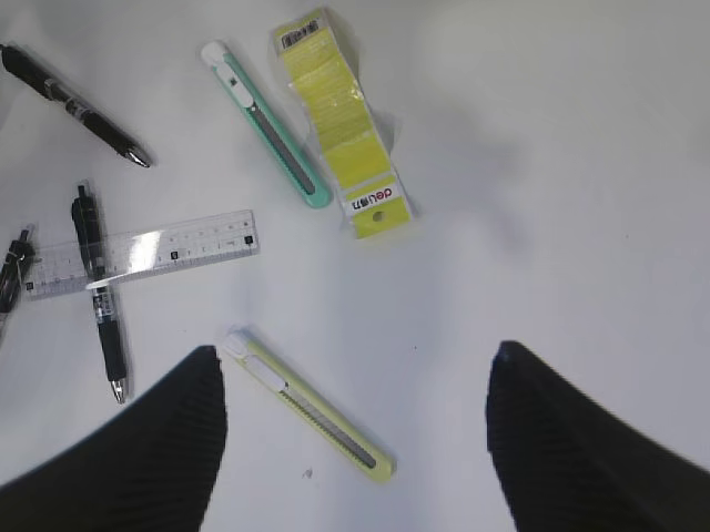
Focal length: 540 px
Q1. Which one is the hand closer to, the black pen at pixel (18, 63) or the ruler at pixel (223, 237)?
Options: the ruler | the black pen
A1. the ruler

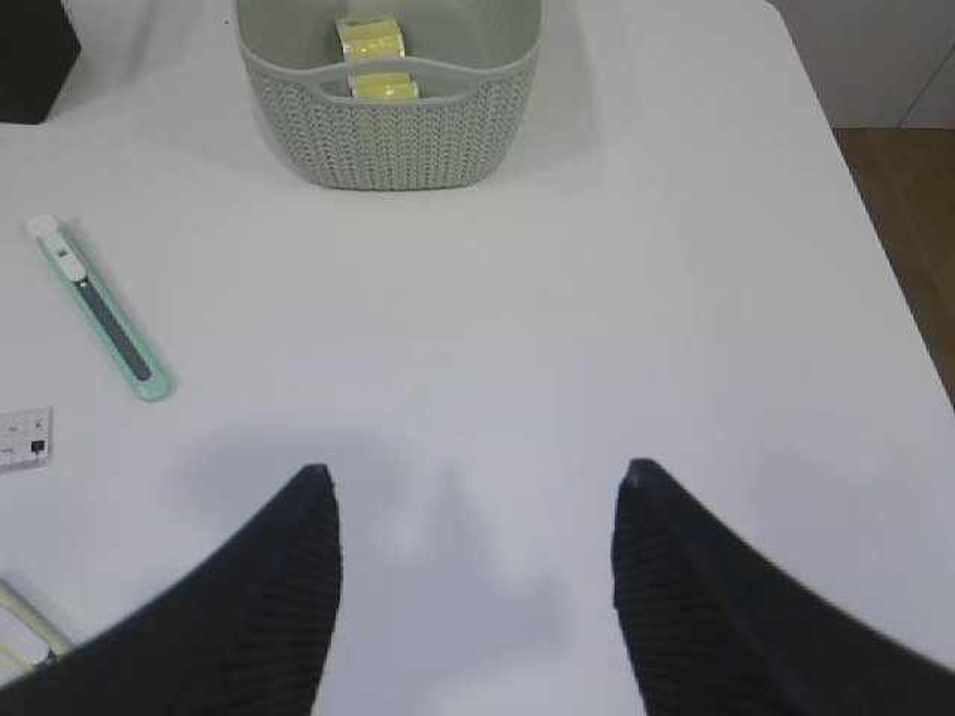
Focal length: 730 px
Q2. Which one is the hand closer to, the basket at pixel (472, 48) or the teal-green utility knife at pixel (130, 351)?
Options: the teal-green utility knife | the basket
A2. the teal-green utility knife

